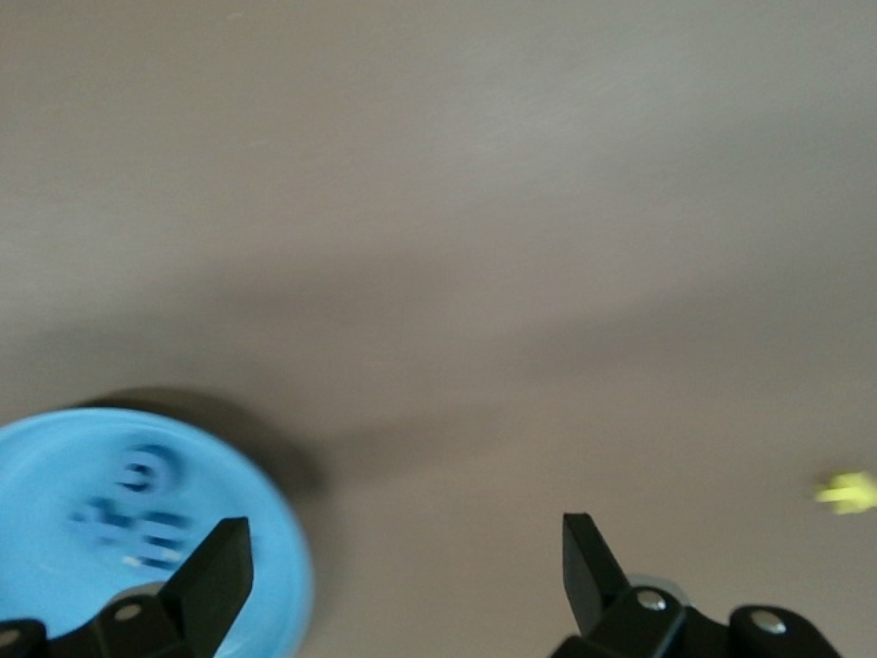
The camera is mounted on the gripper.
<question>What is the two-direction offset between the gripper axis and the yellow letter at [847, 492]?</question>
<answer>10.4 in right / 2.3 in down</answer>
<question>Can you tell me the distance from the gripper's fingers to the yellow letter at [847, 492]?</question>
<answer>about 12.3 in</answer>
